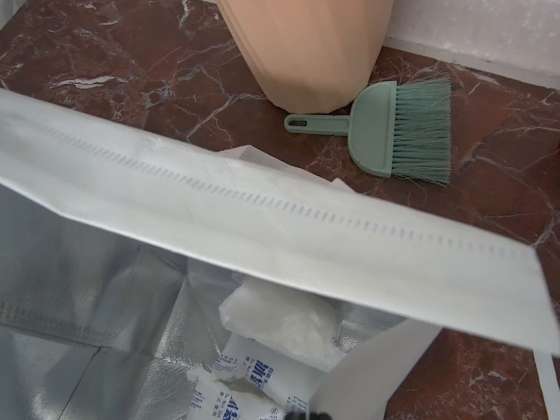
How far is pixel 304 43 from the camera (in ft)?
1.030

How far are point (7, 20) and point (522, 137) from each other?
0.865 meters

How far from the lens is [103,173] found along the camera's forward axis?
4.46 inches

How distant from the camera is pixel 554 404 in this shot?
0.860 feet

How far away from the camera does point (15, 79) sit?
555 millimetres

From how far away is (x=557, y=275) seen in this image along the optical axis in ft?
0.991

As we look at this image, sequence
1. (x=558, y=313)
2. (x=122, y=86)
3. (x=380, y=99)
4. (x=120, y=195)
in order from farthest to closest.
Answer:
(x=122, y=86), (x=380, y=99), (x=558, y=313), (x=120, y=195)

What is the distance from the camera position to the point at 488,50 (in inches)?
16.71

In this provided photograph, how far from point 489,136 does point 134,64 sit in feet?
1.601

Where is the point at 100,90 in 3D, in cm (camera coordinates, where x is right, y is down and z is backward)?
(-25.4, -15.7, -51.3)

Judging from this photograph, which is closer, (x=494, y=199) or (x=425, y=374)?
(x=425, y=374)

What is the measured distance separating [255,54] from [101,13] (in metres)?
0.378

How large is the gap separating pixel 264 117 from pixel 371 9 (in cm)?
17.8

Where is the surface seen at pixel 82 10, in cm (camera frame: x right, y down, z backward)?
(-31.7, -30.0, -59.4)

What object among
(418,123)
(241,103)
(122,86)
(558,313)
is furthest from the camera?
(122,86)

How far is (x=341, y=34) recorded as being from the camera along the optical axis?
0.309m

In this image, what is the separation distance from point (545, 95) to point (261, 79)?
332mm

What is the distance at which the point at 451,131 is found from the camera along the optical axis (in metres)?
0.383

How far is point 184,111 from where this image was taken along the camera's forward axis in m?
0.469

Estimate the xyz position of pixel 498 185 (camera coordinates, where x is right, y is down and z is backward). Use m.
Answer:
(0.238, -0.024, -0.347)

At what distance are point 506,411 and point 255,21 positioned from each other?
1.273 ft

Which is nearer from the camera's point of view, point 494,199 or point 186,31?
point 494,199

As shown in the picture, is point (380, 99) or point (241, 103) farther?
point (241, 103)
